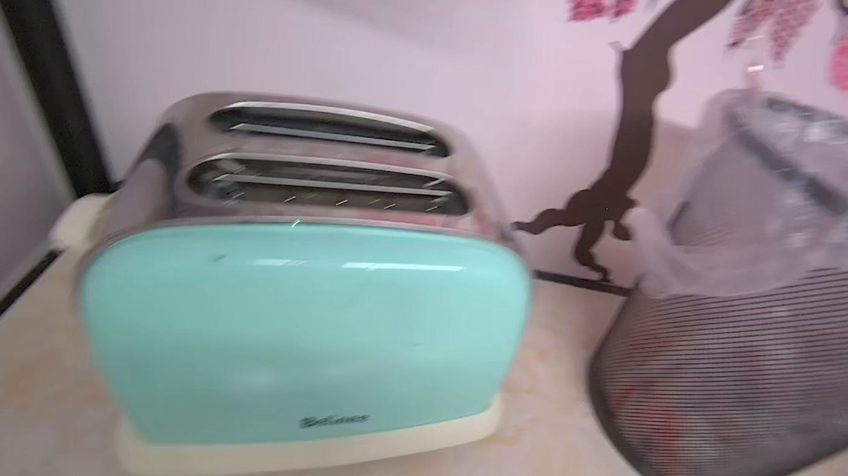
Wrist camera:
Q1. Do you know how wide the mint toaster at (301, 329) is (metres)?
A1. 0.220 metres

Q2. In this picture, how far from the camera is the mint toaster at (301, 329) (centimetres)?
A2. 22.5 centimetres

